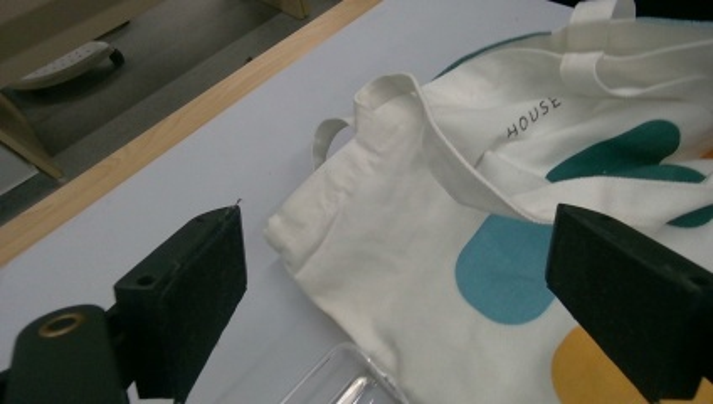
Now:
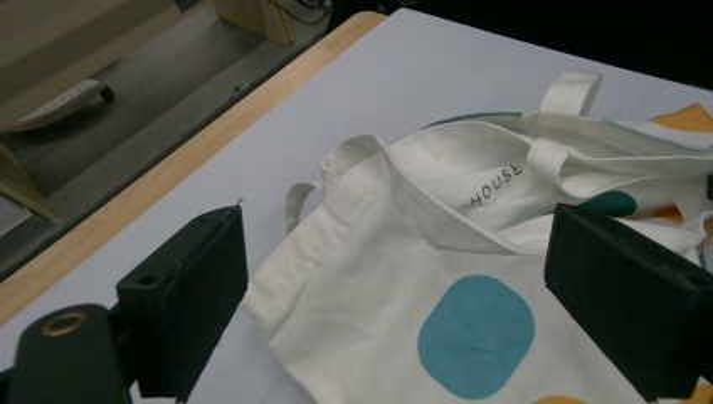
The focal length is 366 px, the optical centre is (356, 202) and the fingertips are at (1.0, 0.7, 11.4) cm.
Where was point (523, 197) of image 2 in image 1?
[562, 129]
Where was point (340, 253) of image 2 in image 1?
[374, 183]
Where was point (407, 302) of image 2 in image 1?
[446, 232]
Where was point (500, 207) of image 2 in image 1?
[537, 141]
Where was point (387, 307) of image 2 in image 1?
[423, 235]
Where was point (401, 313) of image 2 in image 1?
[437, 241]
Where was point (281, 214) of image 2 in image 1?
[309, 152]
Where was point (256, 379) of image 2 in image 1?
[282, 312]
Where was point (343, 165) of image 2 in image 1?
[376, 101]
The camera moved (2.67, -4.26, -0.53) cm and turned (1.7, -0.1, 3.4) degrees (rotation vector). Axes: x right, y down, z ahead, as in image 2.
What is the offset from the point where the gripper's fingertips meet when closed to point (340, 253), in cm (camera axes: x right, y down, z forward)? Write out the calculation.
In image 1: (374, 183)
Lens distortion: small
With the camera's turn undone = (374, 183) rotated by (-1.7, 0.1, -3.4) degrees = (374, 193)
Disparity in y = 193 - 253 = -60 px
Pixels from centre = 193 - 202 = -9 px
Depth = (focal length × move down - pixels from centre × move ahead) / disparity = (366 × (-4.26) - (-9) × (-0.53)) / (-60) = (-1559.16 - 4.77) / (-60) = -1563.93 / (-60) = 26.1 cm
Right of the camera = (x - centre x) × depth / focal length = (340 - 356) × 26.1 / 366 = -1.1 cm
Down from the camera = (y - centre y) × depth / focal length = (253 - 202) × 26.1 / 366 = 3.6 cm
Offset = (right, down, depth) - fingertips = (-1.1, 3.6, 26.1) - (1.0, 0.7, 11.4) = (-2.1, 2.9, 14.7) cm
Is that point where the fingertips would close? no
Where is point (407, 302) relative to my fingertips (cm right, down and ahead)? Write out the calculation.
In image 1: (446, 232)
Lens distortion: small
With the camera's turn undone = (446, 232) rotated by (-1.7, 0.1, -3.4) degrees = (449, 238)
Disparity in y = 238 - 302 = -64 px
Pixels from centre = 238 - 202 = 36 px
Depth = (focal length × move down - pixels from centre × move ahead) / disparity = (366 × (-4.26) - 36 × (-0.53)) / (-64) = (-1559.16 - (-19.08)) / (-64) = -1540.08 / (-64) = 24.1 cm
Right of the camera = (x - centre x) × depth / focal length = (407 - 356) × 24.1 / 366 = 3.4 cm
Down from the camera = (y - centre y) × depth / focal length = (302 - 202) × 24.1 / 366 = 6.6 cm
Offset = (right, down, depth) - fingertips = (3.4, 6.6, 24.1) - (1.0, 0.7, 11.4) = (2.4, 5.9, 12.7) cm
Is that point where the fingertips would close? no
